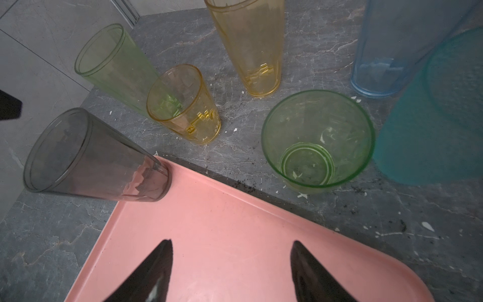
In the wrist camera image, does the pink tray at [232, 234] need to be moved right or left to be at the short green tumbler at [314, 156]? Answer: right
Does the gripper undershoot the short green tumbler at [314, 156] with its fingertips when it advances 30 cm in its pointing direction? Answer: No
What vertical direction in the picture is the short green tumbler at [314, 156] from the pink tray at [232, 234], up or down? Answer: up
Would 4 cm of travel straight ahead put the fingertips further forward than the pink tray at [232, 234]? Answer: No
